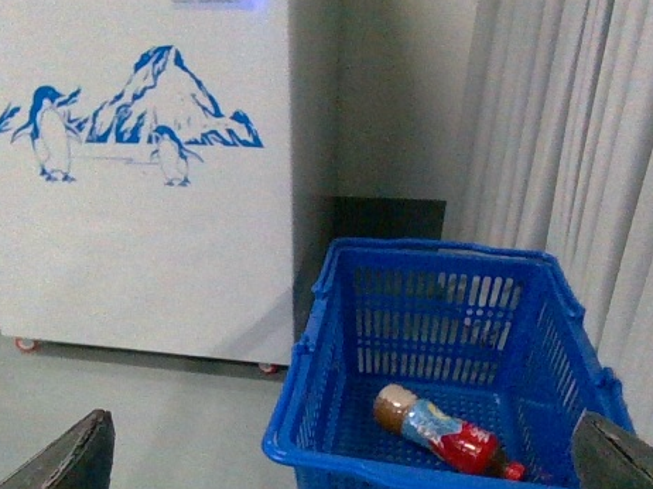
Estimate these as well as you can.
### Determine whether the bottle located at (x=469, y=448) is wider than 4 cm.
yep

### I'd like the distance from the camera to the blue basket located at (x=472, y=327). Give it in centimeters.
82.4 cm

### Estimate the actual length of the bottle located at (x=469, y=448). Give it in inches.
8.3 in

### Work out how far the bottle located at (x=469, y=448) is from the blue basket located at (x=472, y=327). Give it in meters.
0.199 m

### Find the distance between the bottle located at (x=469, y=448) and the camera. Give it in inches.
27.4 in

